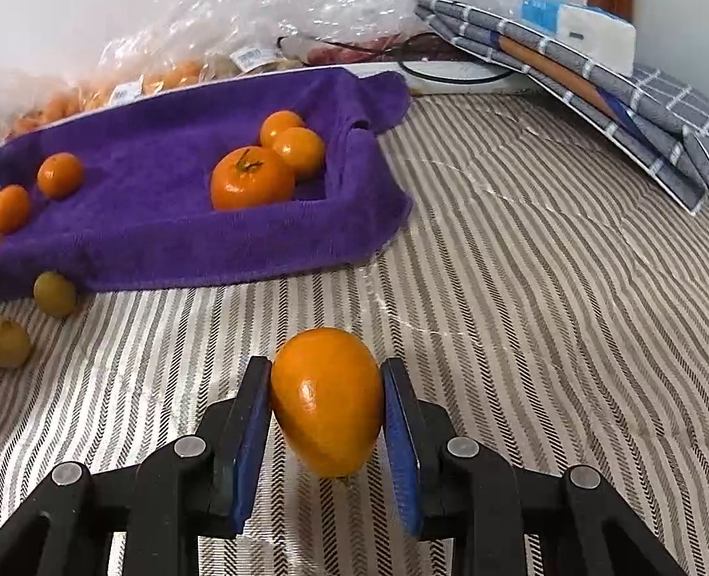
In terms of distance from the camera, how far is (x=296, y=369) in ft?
0.345

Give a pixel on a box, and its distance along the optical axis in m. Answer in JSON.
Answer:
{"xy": [605, 40], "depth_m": 0.283}

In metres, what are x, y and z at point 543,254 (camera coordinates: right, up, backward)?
(0.097, 0.016, -0.195)

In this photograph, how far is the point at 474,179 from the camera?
0.245 m

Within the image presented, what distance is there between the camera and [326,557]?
109 millimetres

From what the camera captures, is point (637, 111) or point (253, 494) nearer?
point (253, 494)

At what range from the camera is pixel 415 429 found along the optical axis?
0.086 metres

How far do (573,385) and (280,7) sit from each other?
0.448 metres

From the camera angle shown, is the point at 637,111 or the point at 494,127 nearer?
the point at 637,111

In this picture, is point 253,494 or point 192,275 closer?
point 253,494

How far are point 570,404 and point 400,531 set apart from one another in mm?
79

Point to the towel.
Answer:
(184,210)

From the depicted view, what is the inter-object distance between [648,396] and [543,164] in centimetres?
17.6

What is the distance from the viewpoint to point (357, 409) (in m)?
0.101

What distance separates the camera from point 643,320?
0.161m

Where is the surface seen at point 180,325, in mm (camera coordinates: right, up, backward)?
(-80, -18, -179)

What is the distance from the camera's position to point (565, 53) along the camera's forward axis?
0.240m

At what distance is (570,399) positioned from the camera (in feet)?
0.462

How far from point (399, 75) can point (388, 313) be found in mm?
216
